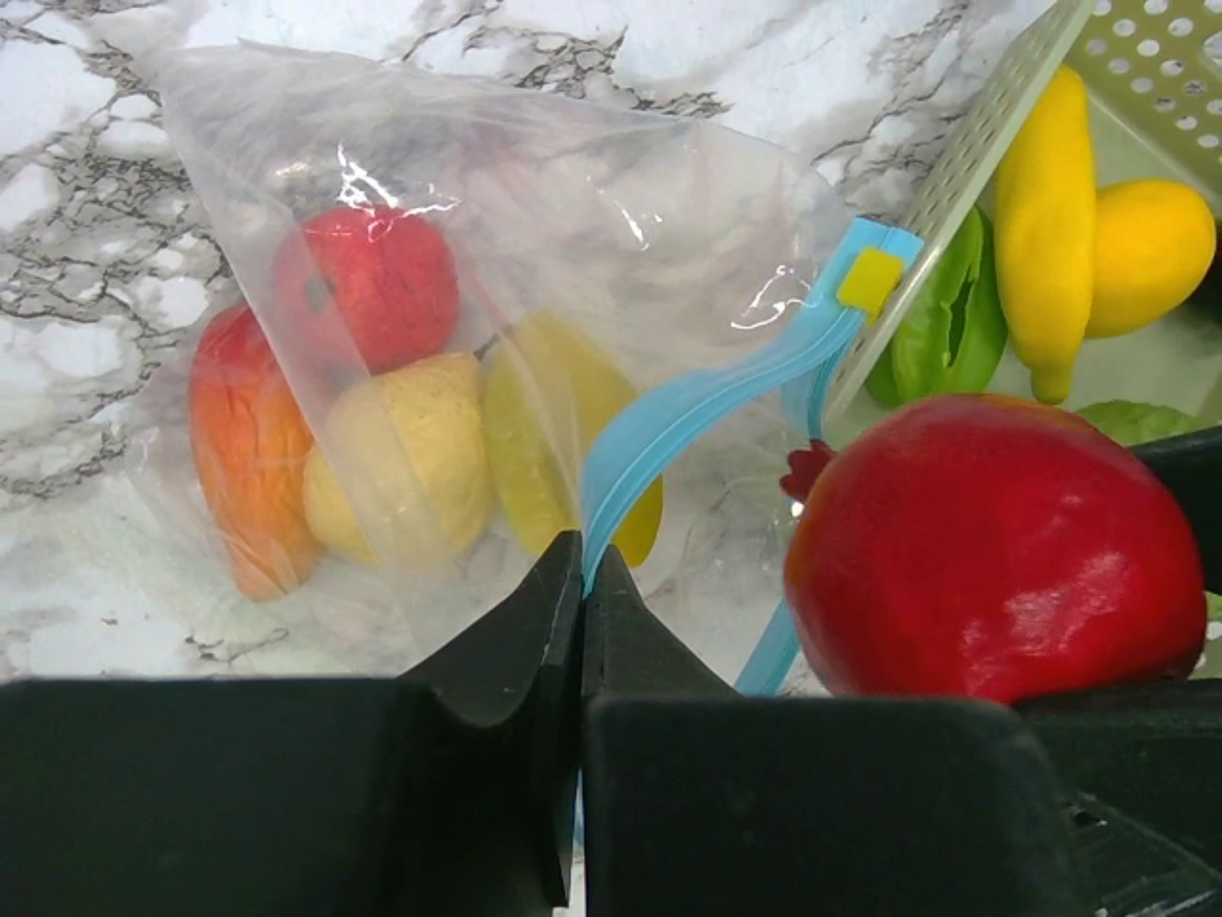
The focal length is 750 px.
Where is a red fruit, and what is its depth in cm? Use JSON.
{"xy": [384, 262], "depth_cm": 28.6}
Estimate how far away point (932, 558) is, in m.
0.126
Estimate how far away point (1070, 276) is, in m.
0.296
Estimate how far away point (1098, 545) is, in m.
0.117
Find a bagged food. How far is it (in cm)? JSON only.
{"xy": [524, 304], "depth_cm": 32.9}
